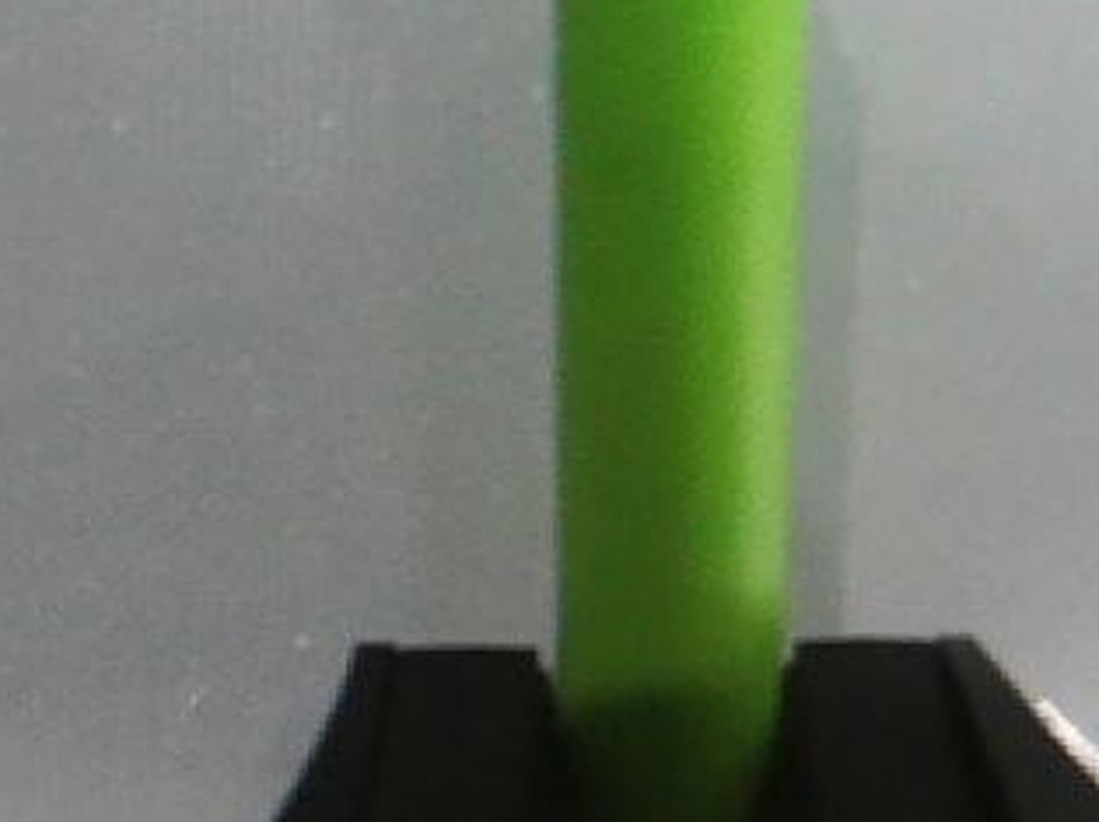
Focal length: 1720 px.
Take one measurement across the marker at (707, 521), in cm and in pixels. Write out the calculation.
Actual span ≈ 1.4 cm
Endpoints: (561, 521), (789, 521)
Apparent span = 789 - 561 = 228 px
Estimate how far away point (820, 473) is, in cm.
13.4
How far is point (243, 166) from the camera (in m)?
0.129
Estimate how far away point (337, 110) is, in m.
0.128
